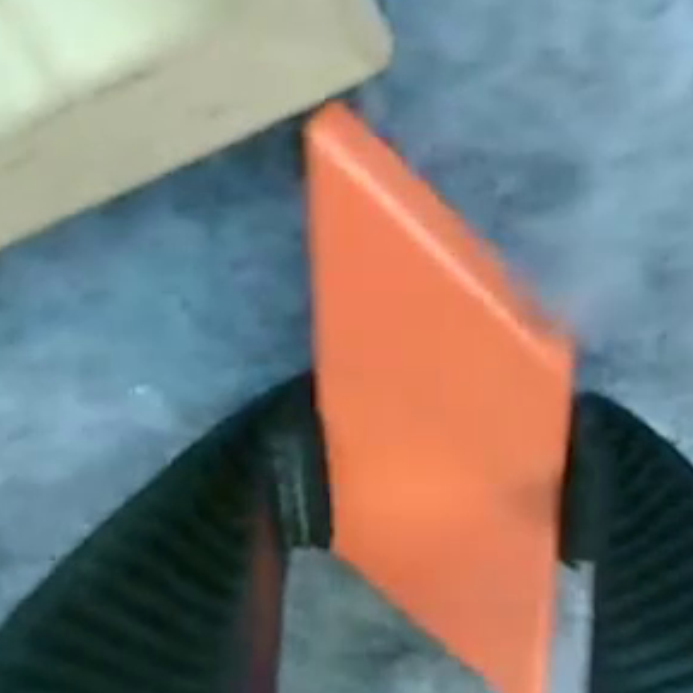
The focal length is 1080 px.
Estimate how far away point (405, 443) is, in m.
0.110
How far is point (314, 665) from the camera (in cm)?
13.7
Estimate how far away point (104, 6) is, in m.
0.096
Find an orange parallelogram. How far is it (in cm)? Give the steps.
Pixel: (443, 376)
Opposite edges: (320, 413), (568, 403)
Apparent size = √((568 - 320)² + (413 - 403)²) = 248 px
Real size ≈ 2.5 cm
Depth = focal length × real size / apparent size = 1080 × 2.5 / 248 = 10.9 cm
